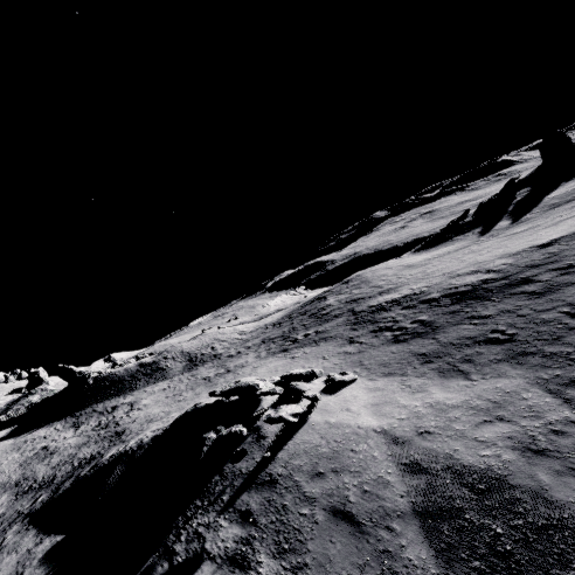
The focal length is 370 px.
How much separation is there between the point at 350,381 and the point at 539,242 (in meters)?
14.2

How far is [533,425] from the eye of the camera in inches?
321

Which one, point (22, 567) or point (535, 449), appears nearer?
point (535, 449)

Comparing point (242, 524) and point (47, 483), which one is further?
point (47, 483)

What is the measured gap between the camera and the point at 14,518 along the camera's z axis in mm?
15942

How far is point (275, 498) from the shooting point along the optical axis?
29.2ft

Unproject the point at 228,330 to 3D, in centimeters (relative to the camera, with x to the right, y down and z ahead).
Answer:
(-776, 578, 4810)

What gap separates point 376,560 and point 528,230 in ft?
82.2

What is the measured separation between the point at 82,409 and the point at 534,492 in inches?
1563

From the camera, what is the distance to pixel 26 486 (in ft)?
68.3

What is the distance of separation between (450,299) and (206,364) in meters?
23.8

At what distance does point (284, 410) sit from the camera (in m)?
10.2

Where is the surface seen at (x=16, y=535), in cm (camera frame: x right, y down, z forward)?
(-1032, 951, 1325)

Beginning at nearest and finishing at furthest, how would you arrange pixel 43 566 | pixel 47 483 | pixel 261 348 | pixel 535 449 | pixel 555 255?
pixel 535 449 → pixel 43 566 → pixel 555 255 → pixel 47 483 → pixel 261 348

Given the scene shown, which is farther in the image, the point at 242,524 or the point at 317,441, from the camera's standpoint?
the point at 317,441

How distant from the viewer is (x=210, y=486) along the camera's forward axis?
10.1m

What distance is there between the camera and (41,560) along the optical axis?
10457 mm

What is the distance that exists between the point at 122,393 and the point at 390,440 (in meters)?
33.7

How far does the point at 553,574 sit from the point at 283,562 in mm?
4601

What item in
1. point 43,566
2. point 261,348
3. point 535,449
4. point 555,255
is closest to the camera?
point 535,449

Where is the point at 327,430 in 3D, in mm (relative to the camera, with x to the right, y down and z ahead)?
(1151, 4198, 10646)

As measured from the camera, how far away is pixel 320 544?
7363 millimetres

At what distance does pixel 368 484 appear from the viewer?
8.35m
